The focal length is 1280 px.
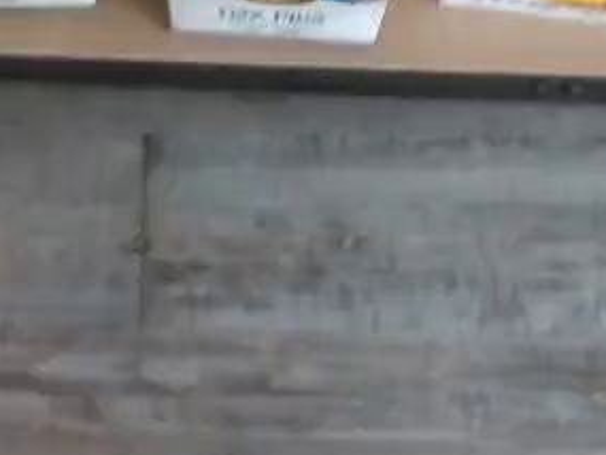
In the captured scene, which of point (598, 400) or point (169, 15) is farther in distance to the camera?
point (598, 400)

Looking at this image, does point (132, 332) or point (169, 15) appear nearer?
point (169, 15)

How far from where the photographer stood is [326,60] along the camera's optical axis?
79.2 cm

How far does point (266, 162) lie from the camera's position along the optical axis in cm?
85.6

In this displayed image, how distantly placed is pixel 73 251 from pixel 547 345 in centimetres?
31.7

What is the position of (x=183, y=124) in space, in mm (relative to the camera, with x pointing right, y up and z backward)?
(-80, 69, -857)

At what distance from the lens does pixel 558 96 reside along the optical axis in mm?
849

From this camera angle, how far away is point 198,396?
831 millimetres

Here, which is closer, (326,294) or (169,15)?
(169,15)

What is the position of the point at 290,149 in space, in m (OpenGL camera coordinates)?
(-0.008, 0.052, -0.858)

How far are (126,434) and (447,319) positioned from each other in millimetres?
223

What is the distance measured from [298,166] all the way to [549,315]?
19.1 centimetres

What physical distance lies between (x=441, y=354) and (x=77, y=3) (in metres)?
0.32

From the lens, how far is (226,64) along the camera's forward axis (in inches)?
31.18

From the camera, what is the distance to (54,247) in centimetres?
84.1

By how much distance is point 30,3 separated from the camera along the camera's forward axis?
2.522 feet

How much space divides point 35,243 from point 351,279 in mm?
212

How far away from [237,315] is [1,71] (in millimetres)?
222

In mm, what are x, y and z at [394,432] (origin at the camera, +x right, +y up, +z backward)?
(59, -133, -834)

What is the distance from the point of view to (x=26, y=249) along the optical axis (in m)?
0.84

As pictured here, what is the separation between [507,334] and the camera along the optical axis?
846 millimetres
